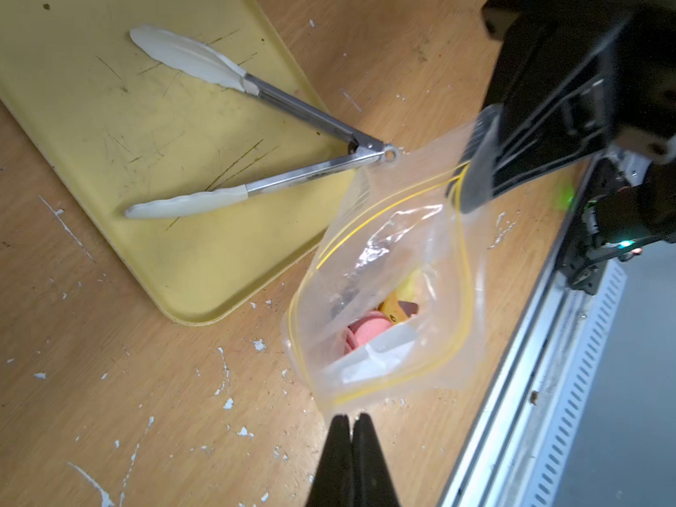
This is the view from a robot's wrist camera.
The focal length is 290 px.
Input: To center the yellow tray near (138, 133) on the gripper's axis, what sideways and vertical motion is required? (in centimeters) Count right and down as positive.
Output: -17.8, -6.8
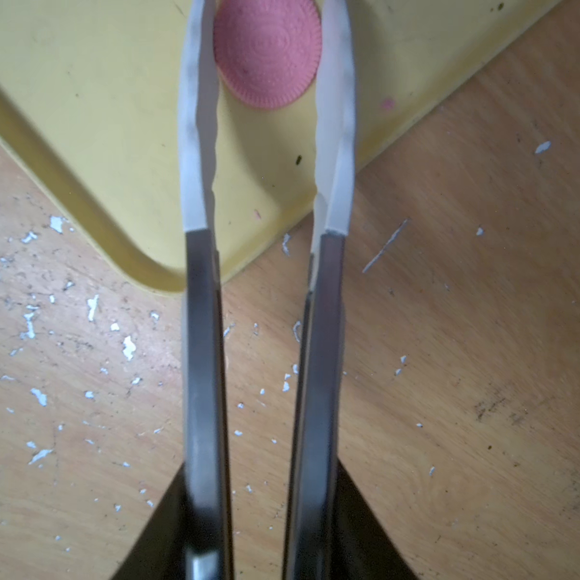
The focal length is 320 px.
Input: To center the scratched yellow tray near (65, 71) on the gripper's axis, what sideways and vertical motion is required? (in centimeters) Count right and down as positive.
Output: -7.3, -10.1
